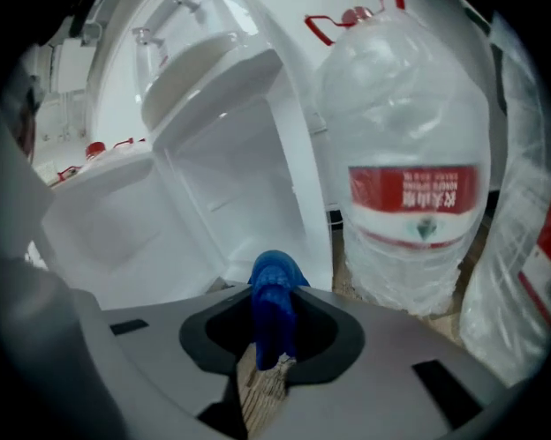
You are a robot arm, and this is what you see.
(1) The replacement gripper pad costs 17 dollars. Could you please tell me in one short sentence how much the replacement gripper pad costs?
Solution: The replacement gripper pad costs 17 dollars.
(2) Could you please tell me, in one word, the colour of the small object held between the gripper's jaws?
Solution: Blue
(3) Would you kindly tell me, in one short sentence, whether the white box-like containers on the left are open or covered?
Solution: The white containers are open.
(4) What depth would a depth sensor at the camera report for the spot at pixel (176, 171)?
Solution: Around 247mm
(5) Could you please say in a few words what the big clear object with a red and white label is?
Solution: A large plastic water bottle
(6) Say the depth of the spot at (276, 283).
Solution: Around 90mm
(7) I want to know how far the spot at pixel (161, 205) is from the camera.
Solution: Around 224mm
(8) Depth reading at the spot at pixel (290, 193)?
Solution: Around 350mm
